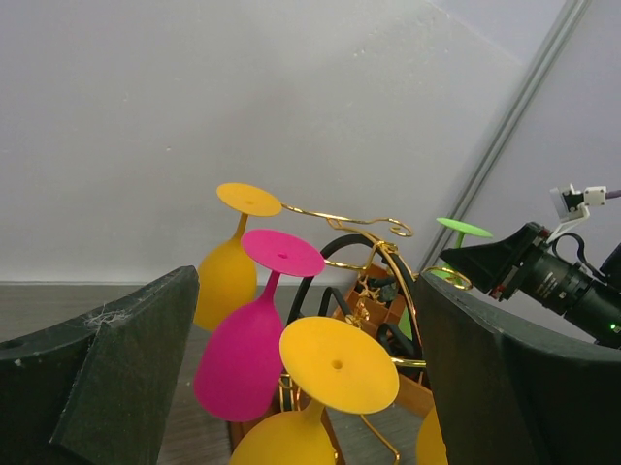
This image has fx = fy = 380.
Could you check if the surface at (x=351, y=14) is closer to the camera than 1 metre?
yes
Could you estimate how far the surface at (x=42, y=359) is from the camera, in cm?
6.3 centimetres
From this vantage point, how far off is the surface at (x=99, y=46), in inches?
18.2 inches
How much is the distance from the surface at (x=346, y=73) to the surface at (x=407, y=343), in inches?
19.1 inches
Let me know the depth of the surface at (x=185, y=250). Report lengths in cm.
66.8 centimetres
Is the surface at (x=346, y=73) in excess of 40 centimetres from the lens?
yes
